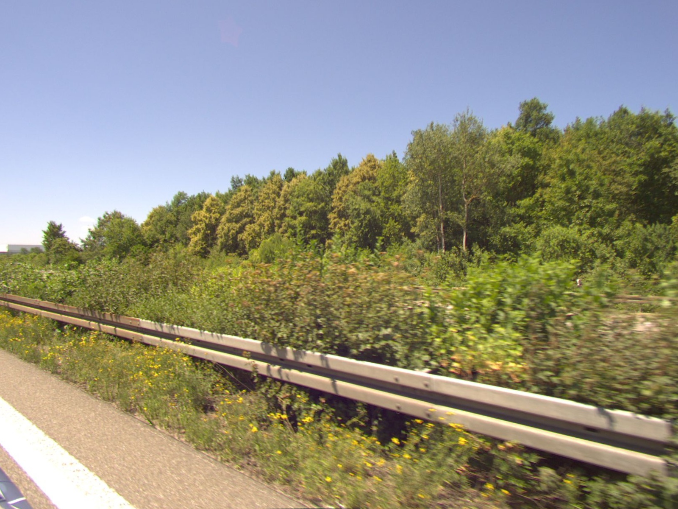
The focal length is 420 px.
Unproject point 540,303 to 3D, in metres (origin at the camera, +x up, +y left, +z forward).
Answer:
(-0.33, -1.40, 3.03)

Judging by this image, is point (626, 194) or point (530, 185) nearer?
point (626, 194)

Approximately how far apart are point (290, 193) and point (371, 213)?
14343 millimetres

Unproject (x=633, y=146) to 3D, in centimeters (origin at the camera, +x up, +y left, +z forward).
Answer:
(815, -2287, 3418)

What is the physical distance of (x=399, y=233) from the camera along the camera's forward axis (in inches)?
1646

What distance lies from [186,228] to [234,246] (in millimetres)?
12315

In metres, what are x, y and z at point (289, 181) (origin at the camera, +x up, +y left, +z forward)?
(10.70, 7.61, 63.48)

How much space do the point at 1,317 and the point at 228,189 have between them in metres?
56.0

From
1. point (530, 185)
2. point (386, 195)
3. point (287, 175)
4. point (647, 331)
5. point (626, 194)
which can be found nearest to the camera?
point (647, 331)

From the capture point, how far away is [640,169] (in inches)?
1294

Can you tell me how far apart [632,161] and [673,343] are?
37641mm

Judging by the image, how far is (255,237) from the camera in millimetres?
53329

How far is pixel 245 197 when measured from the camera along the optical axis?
58460mm

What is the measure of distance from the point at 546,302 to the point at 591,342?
433 mm

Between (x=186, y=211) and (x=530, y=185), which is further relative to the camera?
(x=186, y=211)

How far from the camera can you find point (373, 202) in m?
42.9

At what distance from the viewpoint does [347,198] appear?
42.0m

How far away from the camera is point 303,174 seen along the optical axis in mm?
59729

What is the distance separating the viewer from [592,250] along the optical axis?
24704mm

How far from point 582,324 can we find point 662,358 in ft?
1.60

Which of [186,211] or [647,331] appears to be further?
[186,211]

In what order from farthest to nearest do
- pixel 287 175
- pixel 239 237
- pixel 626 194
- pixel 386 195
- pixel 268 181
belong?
pixel 287 175, pixel 268 181, pixel 239 237, pixel 386 195, pixel 626 194

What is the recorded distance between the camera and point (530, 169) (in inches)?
1356
